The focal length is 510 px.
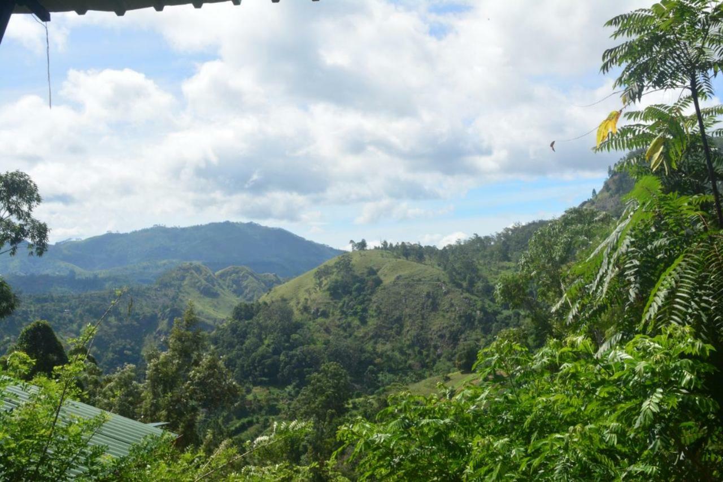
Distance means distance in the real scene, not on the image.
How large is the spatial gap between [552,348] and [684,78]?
3435mm

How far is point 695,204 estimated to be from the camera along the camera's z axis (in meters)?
4.64

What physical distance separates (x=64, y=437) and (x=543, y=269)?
21.9 m

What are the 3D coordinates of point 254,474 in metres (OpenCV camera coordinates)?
(-1.08, 2.35, 5.15)

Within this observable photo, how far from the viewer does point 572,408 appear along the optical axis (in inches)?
138

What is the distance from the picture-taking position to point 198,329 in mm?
27297

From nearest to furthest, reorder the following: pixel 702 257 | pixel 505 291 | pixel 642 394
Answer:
pixel 642 394
pixel 702 257
pixel 505 291

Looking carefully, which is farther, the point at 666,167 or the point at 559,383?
the point at 666,167

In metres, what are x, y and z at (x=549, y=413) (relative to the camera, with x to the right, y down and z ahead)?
(1.40, 1.29, 3.81)

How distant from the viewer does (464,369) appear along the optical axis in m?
66.1

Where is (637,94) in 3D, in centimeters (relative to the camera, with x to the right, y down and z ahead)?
(312, -165, 577)

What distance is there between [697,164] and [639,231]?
276 cm

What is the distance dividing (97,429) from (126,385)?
1052 inches

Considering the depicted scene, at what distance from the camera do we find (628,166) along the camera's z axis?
23.5 ft

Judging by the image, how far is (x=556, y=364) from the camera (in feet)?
15.6

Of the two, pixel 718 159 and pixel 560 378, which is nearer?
pixel 560 378

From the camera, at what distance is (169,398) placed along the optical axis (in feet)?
82.5

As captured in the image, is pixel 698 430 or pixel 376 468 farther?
pixel 376 468

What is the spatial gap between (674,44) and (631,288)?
2.77 metres

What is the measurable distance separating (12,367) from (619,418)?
194 inches

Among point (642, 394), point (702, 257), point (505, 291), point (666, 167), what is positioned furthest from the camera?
point (505, 291)

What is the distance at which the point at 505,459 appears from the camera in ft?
11.3

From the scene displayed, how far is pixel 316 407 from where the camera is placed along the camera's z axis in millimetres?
48688
